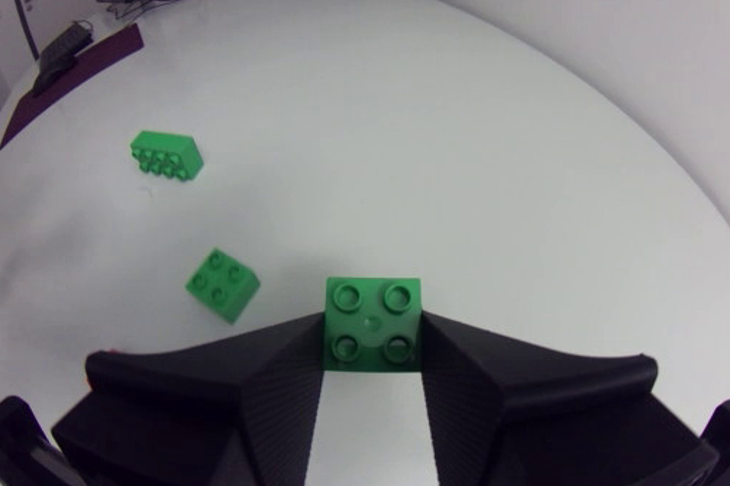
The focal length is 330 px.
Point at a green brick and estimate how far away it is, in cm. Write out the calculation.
Location: (371, 303)
Endpoints: (372, 278), (372, 371)
Span in the image = 371 - 278 = 93 px
Actual span: about 3.1 cm
Distance = focal length * actual span / span in the image = 330 * 3.1 / 93 = 11.0 cm
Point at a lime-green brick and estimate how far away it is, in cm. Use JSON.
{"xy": [165, 154], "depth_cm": 20.7}
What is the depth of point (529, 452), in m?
0.04
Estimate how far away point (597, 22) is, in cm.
32.7
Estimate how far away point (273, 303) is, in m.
0.18
